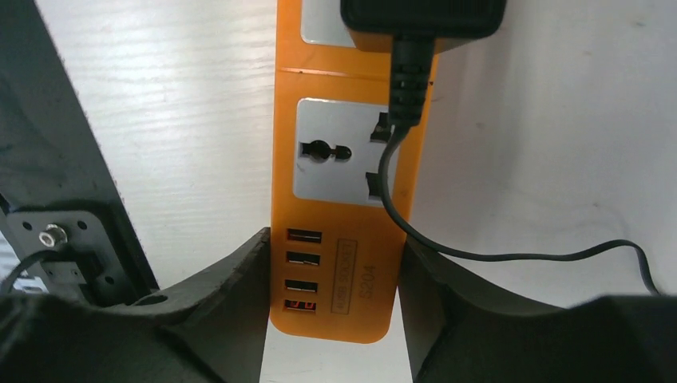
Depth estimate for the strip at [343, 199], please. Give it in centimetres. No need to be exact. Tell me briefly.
Somewhere near 12 cm.
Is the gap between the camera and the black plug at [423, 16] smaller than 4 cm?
no
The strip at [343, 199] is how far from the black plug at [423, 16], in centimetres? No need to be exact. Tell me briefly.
Approximately 6 cm.
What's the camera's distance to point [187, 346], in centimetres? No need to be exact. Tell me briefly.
About 6 cm from the camera.
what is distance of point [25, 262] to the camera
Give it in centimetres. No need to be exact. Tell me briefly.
Depth: 20 cm.
